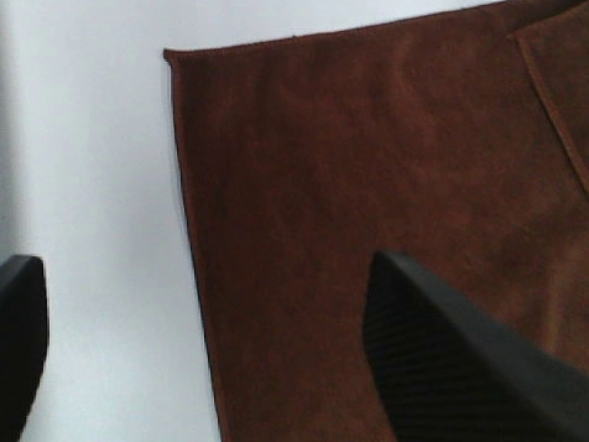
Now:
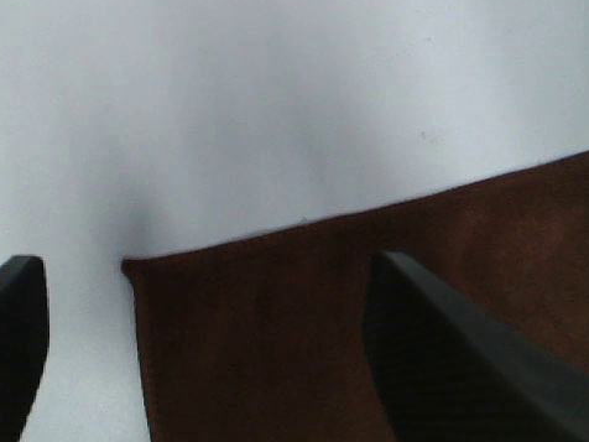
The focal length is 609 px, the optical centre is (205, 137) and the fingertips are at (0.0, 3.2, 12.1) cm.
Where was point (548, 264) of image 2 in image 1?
[462, 73]
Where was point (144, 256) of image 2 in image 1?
[178, 49]
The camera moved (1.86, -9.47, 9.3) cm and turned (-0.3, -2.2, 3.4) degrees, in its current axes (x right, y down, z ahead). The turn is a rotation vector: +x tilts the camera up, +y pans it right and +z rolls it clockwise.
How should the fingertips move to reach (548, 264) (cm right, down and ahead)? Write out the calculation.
Match in image 1: (462, 73)
Lens distortion: small
Without the rotation = (462, 73) rotated by (0.3, 2.2, -3.4) degrees = (486, 53)
Parallax in y = 53 - 264 = -211 px
Pixels from centre = 53 - 137 = -84 px
Depth = (focal length * move down - pixels from centre * move ahead) / parallax = (609 * (-9.47) - (-84) * 9.3) / (-211) = (-5767.23 - (-781.2)) / (-211) = -4986.03 / (-211) = 23.6 cm
Right of the camera ≈ 13.1 cm
Down from the camera ≈ 4.9 cm
Offset = (right, down, depth) - fingertips = (13.1, 4.9, 23.6) - (0.0, 3.2, 12.1) = (13.1, 1.7, 11.5) cm
Is that point where the fingertips would close? no
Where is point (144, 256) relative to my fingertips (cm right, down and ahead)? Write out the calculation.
Match in image 1: (178, 49)
Lens distortion: small
Without the rotation = (178, 49) rotated by (0.3, 2.2, -3.4) degrees = (196, 47)
Parallax in y = 47 - 256 = -209 px
Pixels from centre = 47 - 137 = -90 px
Depth = (focal length * move down - pixels from centre * move ahead) / parallax = (609 * (-9.47) - (-90) * 9.3) / (-209) = (-5767.23 - (-837)) / (-209) = -4930.23 / (-209) = 23.6 cm
Right of the camera = (x - centre x) * depth / focal length = (144 - 205) * 23.6 / 609 = -2.4 cm
Down from the camera = (y - centre y) * depth / focal length = (256 - 137) * 23.6 / 609 = 4.6 cm
Offset = (right, down, depth) - fingertips = (-2.4, 4.6, 23.6) - (0.0, 3.2, 12.1) = (-2.4, 1.4, 11.5) cm
Is that point where the fingertips would close? no
